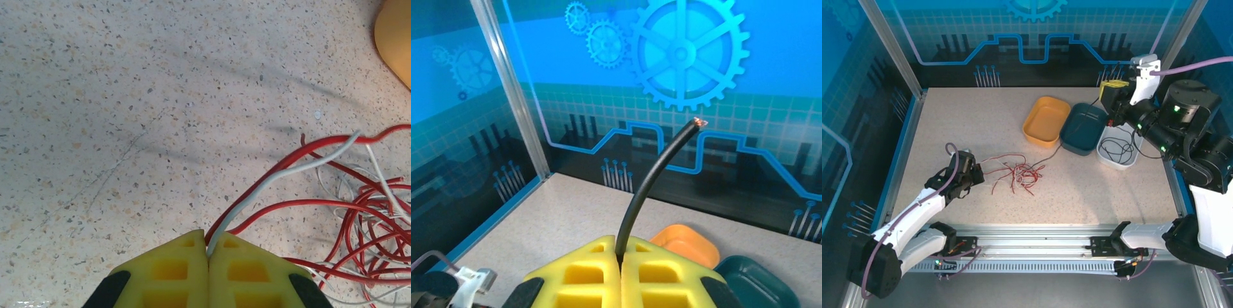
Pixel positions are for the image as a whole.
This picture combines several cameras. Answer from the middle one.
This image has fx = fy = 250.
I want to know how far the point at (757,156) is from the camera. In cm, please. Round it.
63
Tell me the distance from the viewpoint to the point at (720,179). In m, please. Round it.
0.72
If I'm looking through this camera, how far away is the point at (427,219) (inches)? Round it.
29
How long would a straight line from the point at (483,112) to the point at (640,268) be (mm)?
913
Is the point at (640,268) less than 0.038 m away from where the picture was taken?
no
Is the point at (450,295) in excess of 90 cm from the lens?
no
